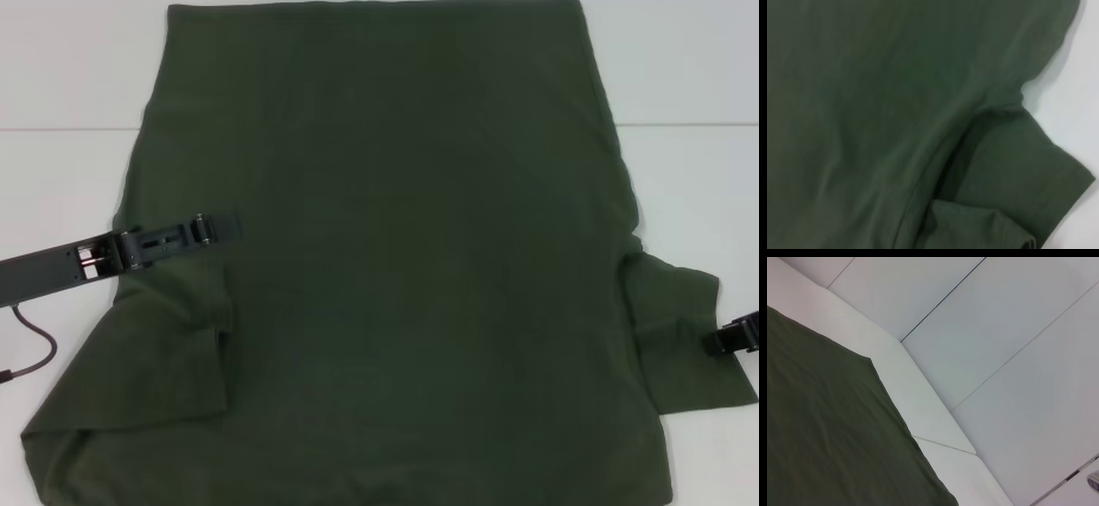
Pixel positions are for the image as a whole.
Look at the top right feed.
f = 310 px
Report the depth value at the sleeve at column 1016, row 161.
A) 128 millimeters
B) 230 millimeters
B

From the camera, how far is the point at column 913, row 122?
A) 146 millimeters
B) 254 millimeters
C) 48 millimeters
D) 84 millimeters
B

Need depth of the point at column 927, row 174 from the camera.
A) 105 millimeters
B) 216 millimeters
B

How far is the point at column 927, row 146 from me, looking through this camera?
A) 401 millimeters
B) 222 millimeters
B

